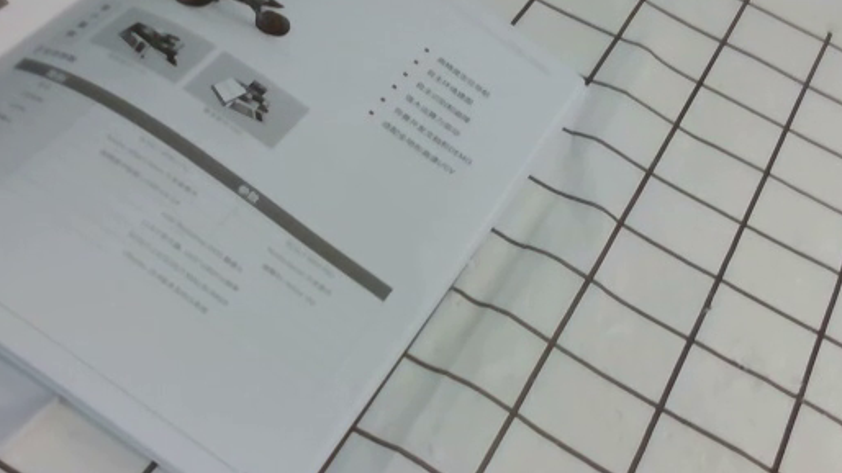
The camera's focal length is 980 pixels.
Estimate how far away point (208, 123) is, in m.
0.392
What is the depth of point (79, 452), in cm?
32.1
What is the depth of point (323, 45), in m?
0.430
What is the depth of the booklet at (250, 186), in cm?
39.7
